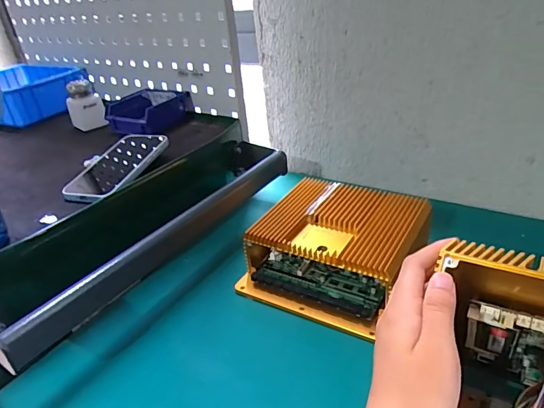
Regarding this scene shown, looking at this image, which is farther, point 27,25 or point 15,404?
point 27,25

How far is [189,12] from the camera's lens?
64.1 centimetres

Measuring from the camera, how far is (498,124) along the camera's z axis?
555mm

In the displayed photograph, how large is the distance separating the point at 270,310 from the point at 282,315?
1.7 centimetres

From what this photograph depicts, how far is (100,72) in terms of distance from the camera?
2.695 feet

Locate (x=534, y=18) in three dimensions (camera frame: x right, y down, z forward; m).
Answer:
(0.295, -0.209, 0.479)

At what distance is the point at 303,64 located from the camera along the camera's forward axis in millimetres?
670

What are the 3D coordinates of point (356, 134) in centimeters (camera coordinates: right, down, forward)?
(13.5, -11.0, 67.3)

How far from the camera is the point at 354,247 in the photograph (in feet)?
1.49

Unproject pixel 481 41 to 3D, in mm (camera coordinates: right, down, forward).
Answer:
(258, -201, 525)

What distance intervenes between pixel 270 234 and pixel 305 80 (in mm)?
305

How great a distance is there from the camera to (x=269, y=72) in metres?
0.71

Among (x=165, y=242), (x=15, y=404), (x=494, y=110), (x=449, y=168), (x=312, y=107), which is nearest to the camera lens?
(x=15, y=404)

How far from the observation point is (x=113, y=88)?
0.83 metres

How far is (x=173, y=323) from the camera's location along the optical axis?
0.48 metres

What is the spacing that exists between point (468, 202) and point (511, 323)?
368 mm

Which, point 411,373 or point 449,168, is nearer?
point 411,373

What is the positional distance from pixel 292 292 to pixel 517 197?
13.65 inches

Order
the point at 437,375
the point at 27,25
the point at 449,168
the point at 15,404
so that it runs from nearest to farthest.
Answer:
the point at 437,375, the point at 15,404, the point at 449,168, the point at 27,25

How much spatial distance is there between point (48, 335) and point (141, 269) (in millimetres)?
117

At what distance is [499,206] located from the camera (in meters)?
0.60

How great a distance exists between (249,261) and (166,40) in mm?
408

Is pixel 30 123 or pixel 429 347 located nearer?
pixel 429 347
